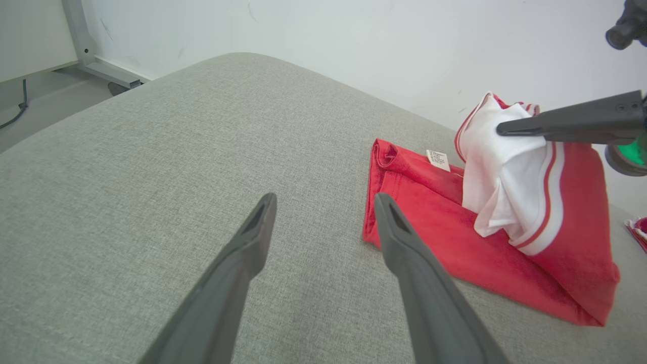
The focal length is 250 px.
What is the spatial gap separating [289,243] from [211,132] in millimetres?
136

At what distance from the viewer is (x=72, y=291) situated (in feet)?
0.426

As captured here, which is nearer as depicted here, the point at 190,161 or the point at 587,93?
the point at 190,161

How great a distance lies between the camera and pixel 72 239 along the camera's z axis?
148 millimetres

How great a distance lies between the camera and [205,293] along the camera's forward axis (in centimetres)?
6.1

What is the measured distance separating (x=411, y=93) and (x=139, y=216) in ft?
1.971

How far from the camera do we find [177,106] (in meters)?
0.260

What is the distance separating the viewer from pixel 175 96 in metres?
0.274

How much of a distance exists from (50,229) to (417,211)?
0.265 m

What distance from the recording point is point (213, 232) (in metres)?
0.173

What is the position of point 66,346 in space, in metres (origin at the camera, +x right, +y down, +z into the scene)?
(-0.128, 0.087, 0.116)

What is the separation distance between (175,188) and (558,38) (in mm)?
720

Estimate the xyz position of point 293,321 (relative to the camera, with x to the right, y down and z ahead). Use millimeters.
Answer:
(-16, 88, 148)

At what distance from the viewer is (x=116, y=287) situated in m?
0.137

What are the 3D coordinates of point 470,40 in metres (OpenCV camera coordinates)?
(0.321, -0.288, 0.511)

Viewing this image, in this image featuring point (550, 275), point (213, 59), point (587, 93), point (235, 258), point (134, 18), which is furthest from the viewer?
point (134, 18)

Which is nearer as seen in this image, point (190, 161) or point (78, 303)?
point (78, 303)

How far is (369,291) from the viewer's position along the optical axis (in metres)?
0.171

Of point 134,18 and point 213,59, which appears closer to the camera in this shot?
point 213,59

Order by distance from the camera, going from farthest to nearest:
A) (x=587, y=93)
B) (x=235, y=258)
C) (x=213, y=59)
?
1. (x=587, y=93)
2. (x=213, y=59)
3. (x=235, y=258)

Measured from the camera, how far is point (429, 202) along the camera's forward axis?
0.225 m

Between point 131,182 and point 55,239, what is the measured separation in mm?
56

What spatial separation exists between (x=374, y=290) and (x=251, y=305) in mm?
82
